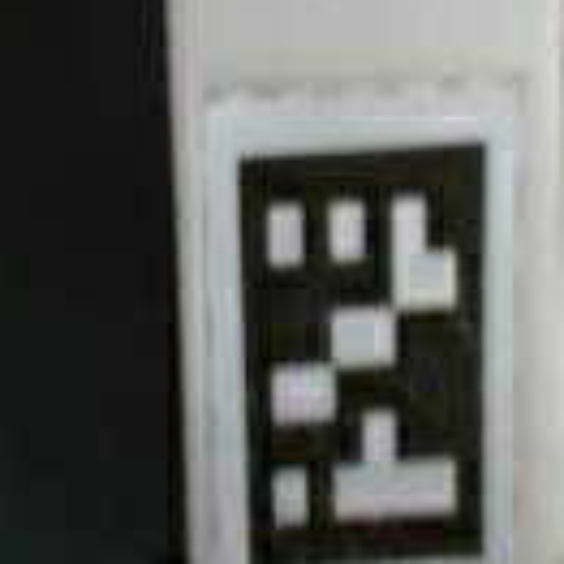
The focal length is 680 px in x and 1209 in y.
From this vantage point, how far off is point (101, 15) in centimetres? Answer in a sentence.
The camera is 23.0 cm from point (101, 15).

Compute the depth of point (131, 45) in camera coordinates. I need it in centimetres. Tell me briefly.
Looks like 23.1 cm.

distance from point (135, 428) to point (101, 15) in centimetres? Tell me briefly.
Straight line: 8.0 cm.

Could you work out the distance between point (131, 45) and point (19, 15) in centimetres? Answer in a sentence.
The distance is about 3.6 cm.

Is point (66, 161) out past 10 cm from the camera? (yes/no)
Yes.

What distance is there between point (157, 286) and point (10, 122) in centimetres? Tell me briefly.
roughly 5.7 cm

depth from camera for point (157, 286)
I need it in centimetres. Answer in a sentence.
Its depth is about 23.7 cm.

